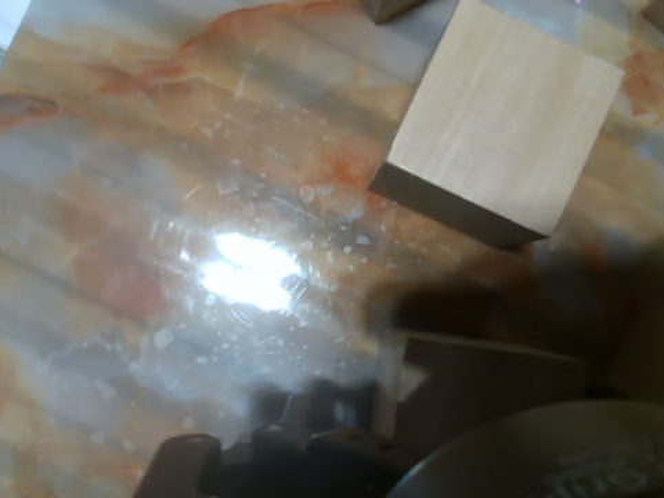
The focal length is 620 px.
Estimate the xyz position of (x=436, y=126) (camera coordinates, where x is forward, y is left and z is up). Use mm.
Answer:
(201, -34, 39)

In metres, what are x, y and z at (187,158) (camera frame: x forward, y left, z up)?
(0.255, 0.059, 0.037)

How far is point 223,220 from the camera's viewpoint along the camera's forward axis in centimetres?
25.4

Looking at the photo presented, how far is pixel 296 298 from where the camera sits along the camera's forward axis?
253 millimetres

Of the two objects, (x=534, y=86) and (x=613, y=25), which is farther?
(x=613, y=25)

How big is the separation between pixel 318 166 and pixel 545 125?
0.093 metres

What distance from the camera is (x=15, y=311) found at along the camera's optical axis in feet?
0.815

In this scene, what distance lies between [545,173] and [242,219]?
0.118m

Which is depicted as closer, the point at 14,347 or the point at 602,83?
the point at 602,83

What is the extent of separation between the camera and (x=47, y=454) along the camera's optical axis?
24.5 centimetres

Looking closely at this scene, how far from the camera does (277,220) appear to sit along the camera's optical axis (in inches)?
10.03

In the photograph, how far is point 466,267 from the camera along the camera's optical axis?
0.257 metres

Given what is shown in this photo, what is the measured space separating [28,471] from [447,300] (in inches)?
6.98

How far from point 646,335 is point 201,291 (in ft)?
0.573

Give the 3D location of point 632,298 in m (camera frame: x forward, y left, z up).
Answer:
(0.258, -0.124, -0.020)

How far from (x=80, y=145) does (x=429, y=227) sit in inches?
5.71

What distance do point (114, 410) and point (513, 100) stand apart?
187 mm

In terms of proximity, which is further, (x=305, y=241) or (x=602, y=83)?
(x=305, y=241)

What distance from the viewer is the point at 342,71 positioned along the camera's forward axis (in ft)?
0.852

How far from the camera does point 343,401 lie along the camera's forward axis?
0.823 ft

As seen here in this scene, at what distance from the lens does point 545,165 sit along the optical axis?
201mm
